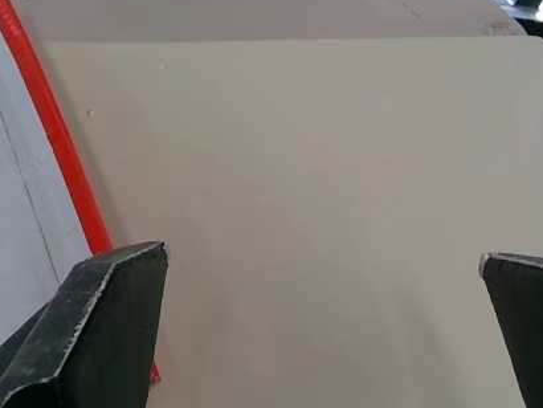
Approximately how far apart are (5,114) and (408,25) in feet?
0.79

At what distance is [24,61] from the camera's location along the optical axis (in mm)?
202

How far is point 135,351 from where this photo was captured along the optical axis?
7.9 cm

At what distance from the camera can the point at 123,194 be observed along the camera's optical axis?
0.588 ft

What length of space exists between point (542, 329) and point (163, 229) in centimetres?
12.1

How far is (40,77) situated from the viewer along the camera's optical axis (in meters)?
0.20

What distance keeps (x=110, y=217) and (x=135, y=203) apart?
0.036 feet

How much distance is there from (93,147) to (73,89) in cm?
3.7

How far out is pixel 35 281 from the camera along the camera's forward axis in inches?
5.76

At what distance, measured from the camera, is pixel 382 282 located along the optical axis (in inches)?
6.68

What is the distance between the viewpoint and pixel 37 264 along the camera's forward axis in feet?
0.50

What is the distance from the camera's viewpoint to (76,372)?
0.193 feet

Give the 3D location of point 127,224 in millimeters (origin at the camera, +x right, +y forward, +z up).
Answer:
(-46, 170, -7)

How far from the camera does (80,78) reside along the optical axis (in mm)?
221

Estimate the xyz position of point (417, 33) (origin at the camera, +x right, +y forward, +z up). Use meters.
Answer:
(0.090, 0.326, 0.105)

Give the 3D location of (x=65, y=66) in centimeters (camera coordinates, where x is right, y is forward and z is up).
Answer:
(-8.5, 22.3, 5.7)
